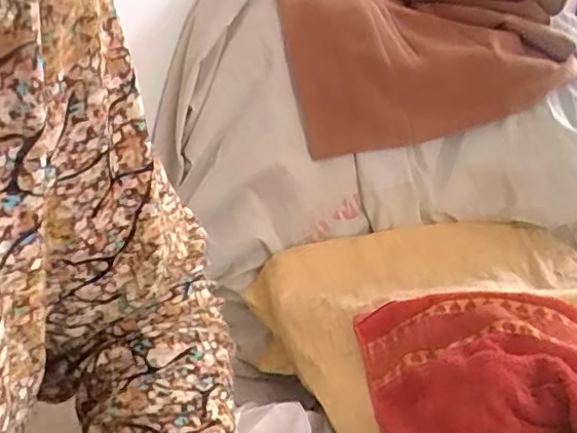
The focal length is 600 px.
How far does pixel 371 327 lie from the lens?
696 mm

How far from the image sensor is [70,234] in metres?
0.263

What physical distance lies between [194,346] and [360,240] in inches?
25.23

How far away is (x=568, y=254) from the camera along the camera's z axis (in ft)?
2.999

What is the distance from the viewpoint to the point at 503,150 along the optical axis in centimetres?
95.0

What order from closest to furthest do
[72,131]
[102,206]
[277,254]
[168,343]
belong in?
[72,131], [102,206], [168,343], [277,254]

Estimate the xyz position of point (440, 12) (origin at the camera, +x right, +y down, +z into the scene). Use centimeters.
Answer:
(26.4, -35.3, 102.6)

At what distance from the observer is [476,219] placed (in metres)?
0.958

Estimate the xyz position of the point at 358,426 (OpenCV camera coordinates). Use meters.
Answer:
(0.070, 0.209, 0.610)

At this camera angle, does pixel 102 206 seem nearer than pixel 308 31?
Yes

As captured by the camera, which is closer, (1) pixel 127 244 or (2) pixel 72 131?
(2) pixel 72 131

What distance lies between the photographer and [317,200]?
2.967 ft

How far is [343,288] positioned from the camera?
81.7 centimetres

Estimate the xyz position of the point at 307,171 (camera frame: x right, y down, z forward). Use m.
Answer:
(0.028, -0.067, 0.898)

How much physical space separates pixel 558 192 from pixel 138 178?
0.869 meters

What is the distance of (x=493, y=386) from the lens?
0.523m

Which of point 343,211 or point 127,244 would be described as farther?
point 343,211

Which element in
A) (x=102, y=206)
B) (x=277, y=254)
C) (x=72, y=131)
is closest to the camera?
(x=72, y=131)

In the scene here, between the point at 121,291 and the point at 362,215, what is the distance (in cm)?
66.7

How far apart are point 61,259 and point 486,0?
998 millimetres

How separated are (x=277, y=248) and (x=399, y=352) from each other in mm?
303

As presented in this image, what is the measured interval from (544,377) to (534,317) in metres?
0.114

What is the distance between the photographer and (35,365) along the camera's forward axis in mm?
265
